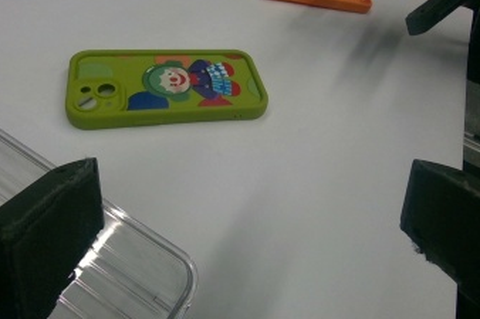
1. What is the longest dimension of the green case, in inches?
5.9 in
